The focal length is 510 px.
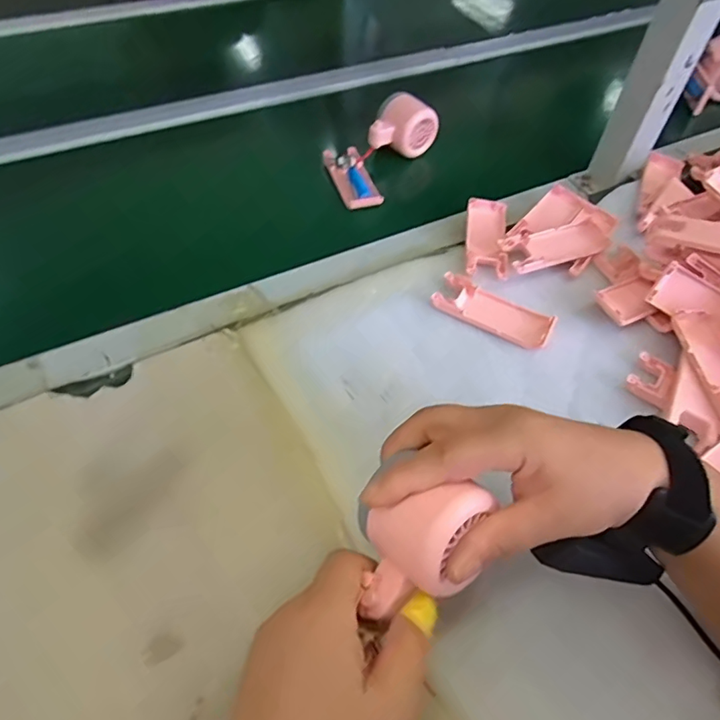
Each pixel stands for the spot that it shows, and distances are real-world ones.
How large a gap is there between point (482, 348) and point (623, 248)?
195mm

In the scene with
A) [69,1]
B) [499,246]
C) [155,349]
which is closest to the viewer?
[155,349]

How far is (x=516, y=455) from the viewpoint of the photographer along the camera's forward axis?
0.242 metres

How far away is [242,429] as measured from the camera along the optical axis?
397 mm

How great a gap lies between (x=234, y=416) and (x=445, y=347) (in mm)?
184

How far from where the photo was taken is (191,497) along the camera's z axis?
0.363m

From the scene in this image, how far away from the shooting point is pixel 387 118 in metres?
0.590

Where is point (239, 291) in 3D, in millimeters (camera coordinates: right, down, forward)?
(-110, -63, 470)

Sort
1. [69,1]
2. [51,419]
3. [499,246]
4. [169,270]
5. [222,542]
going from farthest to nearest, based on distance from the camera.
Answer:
1. [69,1]
2. [169,270]
3. [499,246]
4. [51,419]
5. [222,542]

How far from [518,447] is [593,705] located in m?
0.180

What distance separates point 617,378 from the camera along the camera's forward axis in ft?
1.391

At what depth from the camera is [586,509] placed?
241 mm

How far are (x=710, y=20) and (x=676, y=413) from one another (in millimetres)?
364

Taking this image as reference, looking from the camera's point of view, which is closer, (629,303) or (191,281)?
(629,303)

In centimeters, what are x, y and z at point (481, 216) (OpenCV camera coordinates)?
(12.5, -14.7, 52.4)

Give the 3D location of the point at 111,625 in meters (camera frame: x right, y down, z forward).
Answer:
(-0.146, 0.157, 0.305)

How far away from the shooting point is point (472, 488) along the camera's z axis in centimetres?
25.1

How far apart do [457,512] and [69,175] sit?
0.679m

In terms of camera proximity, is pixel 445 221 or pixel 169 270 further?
pixel 169 270

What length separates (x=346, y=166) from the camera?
0.599m

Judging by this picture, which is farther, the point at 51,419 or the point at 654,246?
the point at 654,246

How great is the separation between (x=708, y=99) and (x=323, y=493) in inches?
30.54

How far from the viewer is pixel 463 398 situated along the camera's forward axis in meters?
0.413
